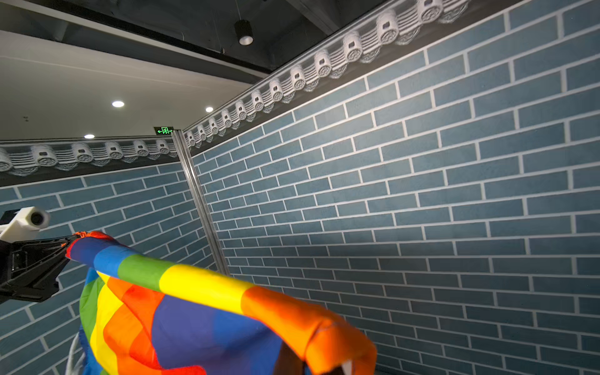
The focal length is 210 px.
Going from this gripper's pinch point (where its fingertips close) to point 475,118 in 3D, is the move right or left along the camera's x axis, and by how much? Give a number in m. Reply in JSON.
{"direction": "right", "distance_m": 0.333}

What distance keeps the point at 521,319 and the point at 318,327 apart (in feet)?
2.142

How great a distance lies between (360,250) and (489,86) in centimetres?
45.3

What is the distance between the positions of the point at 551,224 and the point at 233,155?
854 mm

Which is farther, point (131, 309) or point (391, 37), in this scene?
point (391, 37)

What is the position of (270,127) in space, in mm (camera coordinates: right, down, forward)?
(-108, -199, 672)

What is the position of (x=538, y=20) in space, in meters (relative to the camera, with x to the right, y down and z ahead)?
(0.369, -0.259, 0.334)

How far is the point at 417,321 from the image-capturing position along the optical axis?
1.974 ft

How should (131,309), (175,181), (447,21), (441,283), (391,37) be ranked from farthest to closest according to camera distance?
(175,181), (441,283), (391,37), (447,21), (131,309)

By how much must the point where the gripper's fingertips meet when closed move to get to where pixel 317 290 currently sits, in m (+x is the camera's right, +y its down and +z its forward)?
(0.045, 0.273, 0.669)

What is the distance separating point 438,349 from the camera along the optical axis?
591mm

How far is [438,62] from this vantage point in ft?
1.345

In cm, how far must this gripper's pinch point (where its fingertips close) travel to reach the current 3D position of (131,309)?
21.5

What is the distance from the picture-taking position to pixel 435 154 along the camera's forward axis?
18.08 inches

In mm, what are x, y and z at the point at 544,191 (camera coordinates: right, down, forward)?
(451, -7, 395)

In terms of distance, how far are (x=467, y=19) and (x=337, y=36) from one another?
0.825 feet

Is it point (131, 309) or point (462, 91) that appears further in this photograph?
point (462, 91)

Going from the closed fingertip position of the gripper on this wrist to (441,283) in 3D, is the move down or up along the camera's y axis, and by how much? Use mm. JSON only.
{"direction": "down", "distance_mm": 162}

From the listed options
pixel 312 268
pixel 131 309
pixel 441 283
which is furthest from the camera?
pixel 312 268

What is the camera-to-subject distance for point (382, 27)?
438mm

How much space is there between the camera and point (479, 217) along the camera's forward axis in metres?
0.460

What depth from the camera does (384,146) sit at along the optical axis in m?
0.506

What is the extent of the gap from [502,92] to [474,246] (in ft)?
0.992

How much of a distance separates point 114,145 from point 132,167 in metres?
0.084

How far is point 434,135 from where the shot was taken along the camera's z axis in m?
0.447

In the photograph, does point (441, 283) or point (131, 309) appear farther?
point (441, 283)

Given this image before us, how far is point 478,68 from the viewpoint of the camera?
38.2 cm
